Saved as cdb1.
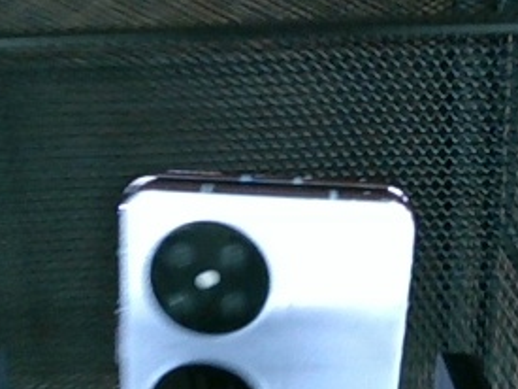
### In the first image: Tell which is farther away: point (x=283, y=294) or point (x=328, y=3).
point (x=328, y=3)

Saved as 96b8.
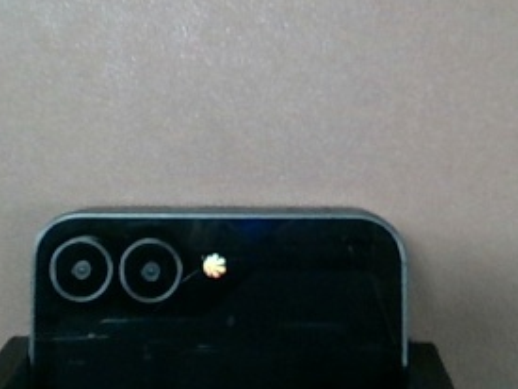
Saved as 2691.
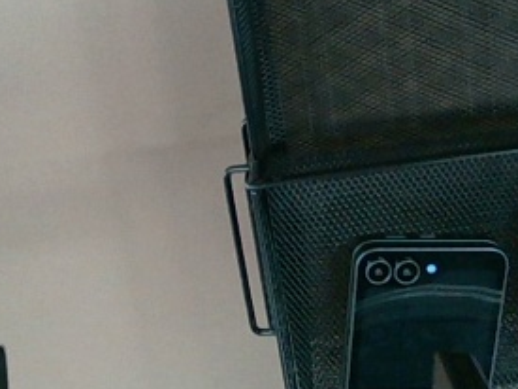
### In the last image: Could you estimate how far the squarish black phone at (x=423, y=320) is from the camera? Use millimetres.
roughly 348mm

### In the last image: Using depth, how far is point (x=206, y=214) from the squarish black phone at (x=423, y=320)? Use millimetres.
roughly 186mm

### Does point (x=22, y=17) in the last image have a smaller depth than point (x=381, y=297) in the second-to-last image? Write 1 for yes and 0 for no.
0

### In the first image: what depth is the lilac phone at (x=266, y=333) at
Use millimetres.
roughly 198mm

